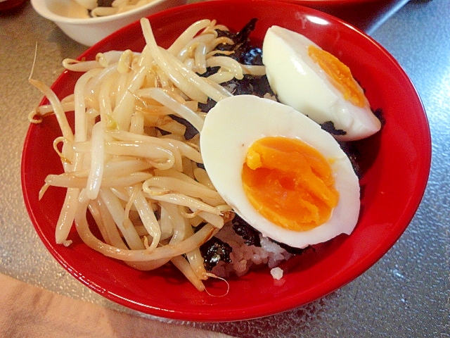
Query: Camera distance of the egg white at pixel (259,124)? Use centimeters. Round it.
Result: 18 cm
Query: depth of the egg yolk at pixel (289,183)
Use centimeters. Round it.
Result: 18 cm
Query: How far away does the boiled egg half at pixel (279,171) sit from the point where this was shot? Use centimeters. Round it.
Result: 18 cm
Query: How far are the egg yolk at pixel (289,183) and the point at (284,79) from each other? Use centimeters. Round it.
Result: 4 cm
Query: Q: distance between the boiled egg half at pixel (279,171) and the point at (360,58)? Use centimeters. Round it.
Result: 6 cm
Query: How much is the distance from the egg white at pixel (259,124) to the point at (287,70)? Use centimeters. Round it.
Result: 2 cm
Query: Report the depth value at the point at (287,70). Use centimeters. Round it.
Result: 19 cm
